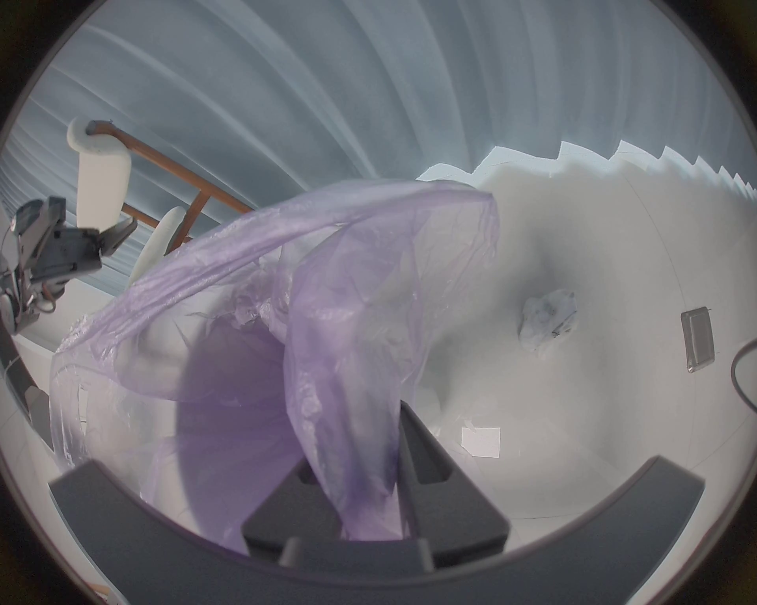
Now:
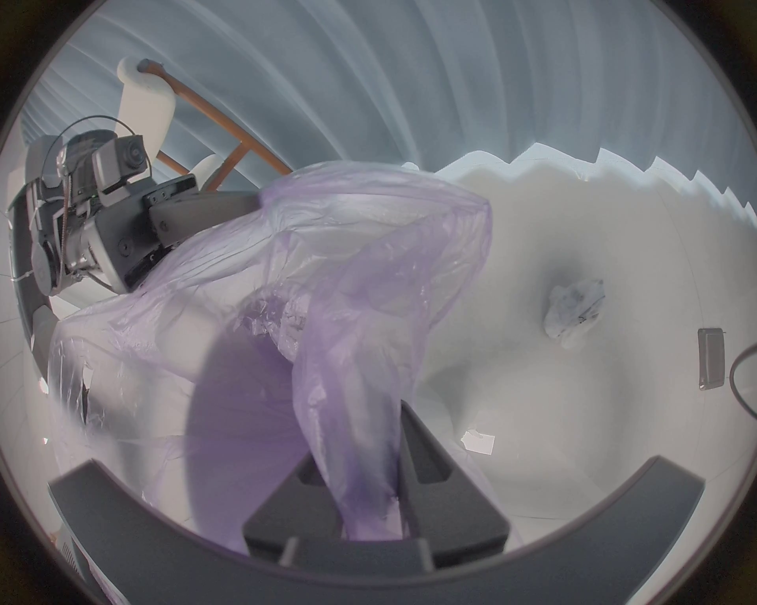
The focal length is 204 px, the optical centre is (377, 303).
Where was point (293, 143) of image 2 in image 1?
[254, 179]
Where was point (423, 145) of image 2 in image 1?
[382, 167]
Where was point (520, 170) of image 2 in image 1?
[482, 178]
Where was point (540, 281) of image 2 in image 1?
[512, 294]
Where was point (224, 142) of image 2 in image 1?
[186, 189]
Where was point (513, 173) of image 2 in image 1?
[475, 183]
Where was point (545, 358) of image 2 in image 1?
[524, 371]
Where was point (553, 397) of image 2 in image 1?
[536, 408]
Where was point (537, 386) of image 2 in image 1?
[520, 399]
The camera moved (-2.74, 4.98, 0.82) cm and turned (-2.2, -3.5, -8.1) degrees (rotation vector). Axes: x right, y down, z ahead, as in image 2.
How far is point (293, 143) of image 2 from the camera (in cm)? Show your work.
Match in image 1: (254, 179)
Lens distortion: too large to triangulate
Depth by eye: about 49.3 cm
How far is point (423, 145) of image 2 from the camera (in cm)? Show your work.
Match in image 1: (382, 167)
Lens distortion: too large to triangulate
Depth by eye: about 42.4 cm
